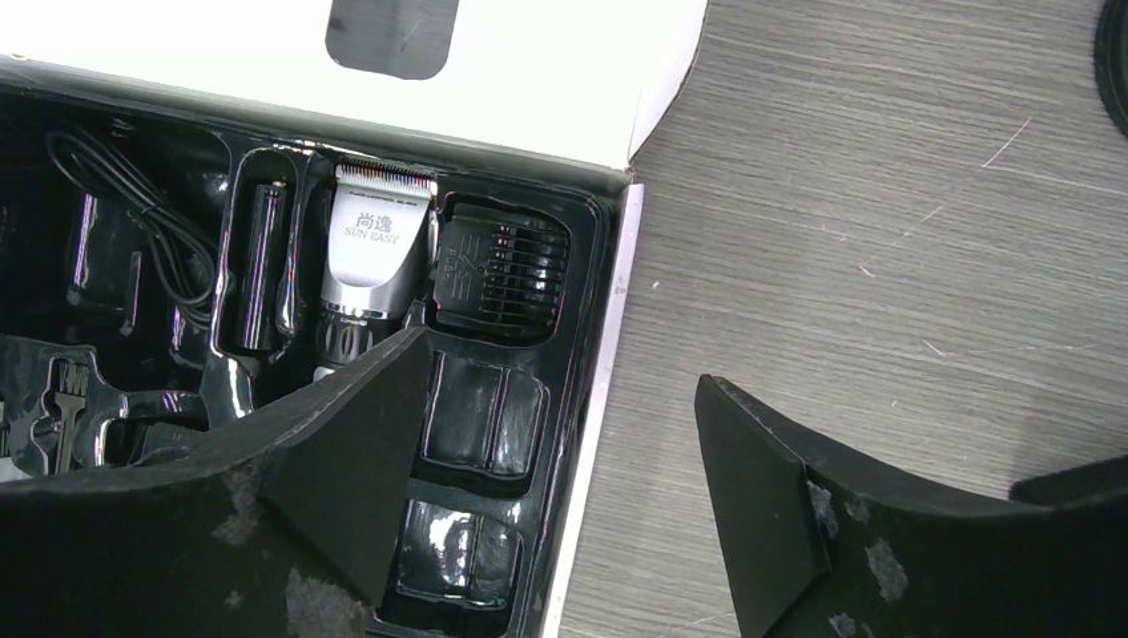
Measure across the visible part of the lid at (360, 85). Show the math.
True span ≈ 24.0 cm
Edge pixels: (40, 85), (680, 85)
Apparent span = 680 − 40 = 640 px
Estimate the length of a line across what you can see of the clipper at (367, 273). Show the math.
True span ≈ 3.9 cm
Edge pixels: (325, 269), (423, 280)
Apparent span = √((423 − 325)² + (280 − 269)²) = 99 px
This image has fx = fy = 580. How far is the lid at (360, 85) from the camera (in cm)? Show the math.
Depth = focal length × true span / apparent span = 580 × 24.0 / 640 = 21.8 cm
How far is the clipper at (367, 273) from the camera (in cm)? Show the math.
Depth = focal length × true span / apparent span = 580 × 3.9 / 99 = 22.8 cm
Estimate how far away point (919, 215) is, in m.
0.259
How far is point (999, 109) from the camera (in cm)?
25.4
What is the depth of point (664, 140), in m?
0.261
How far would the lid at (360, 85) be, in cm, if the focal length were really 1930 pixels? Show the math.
Depth = focal length × true span / apparent span = 1930 × 24.0 / 640 = 72.4 cm
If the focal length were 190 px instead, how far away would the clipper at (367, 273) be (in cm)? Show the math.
Depth = focal length × true span / apparent span = 190 × 3.9 / 99 = 7.5 cm
